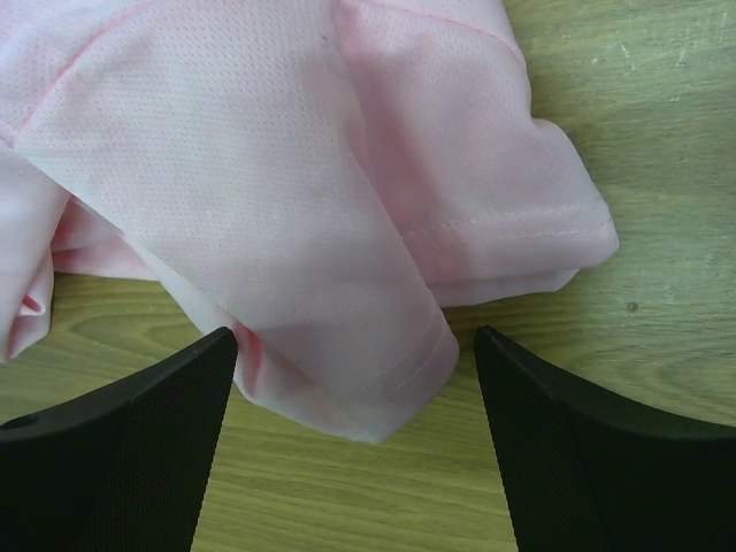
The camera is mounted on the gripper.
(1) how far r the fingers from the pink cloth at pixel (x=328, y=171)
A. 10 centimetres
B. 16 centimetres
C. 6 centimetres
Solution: C
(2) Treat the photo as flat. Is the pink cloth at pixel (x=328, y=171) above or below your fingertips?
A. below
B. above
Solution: B
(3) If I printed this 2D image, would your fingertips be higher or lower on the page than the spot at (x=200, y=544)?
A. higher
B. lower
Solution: A
